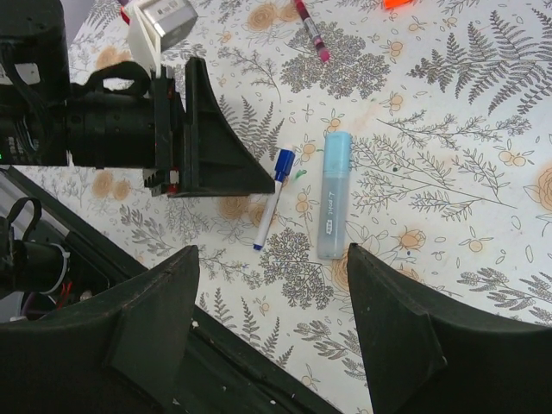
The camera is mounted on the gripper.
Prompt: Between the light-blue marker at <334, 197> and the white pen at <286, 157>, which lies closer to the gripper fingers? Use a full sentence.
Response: In the comparison of the light-blue marker at <334, 197> and the white pen at <286, 157>, the gripper's nearest is the light-blue marker.

